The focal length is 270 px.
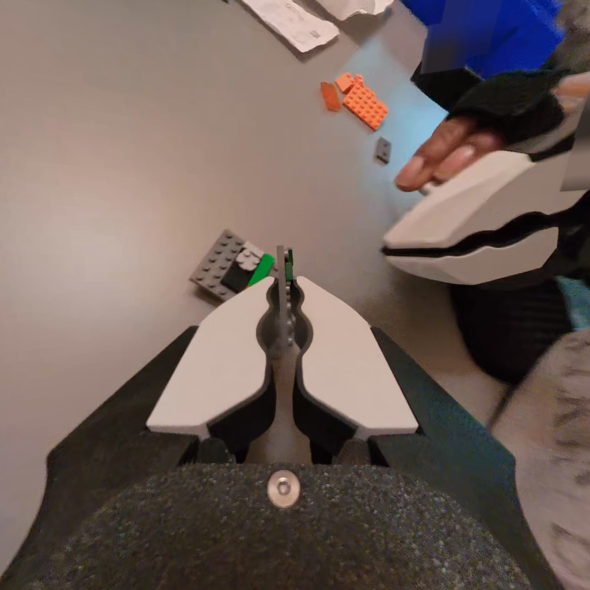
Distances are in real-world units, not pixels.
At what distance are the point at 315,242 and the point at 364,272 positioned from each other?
0.051 metres

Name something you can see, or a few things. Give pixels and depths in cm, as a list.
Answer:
- thin grey studded plate (281, 267): 12.4 cm

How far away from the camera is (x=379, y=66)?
1.230 feet

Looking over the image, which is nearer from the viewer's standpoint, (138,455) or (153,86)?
(138,455)

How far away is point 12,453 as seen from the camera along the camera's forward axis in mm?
117

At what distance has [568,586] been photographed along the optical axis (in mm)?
151

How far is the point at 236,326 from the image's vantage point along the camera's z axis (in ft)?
0.305

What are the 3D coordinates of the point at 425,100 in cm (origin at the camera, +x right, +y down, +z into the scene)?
(18.3, -27.4, 39.6)

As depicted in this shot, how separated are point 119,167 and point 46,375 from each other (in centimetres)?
13.6

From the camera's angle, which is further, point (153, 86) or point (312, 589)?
point (153, 86)

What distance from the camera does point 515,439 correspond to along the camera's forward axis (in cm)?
21.7

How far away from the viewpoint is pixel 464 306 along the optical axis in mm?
265

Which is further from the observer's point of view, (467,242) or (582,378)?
(582,378)

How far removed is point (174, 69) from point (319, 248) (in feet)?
0.634

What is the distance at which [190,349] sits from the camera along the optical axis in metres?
0.083

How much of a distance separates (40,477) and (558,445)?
12.34 inches

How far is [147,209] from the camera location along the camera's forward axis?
180 millimetres

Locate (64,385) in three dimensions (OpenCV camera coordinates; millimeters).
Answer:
(-115, 46, 132)
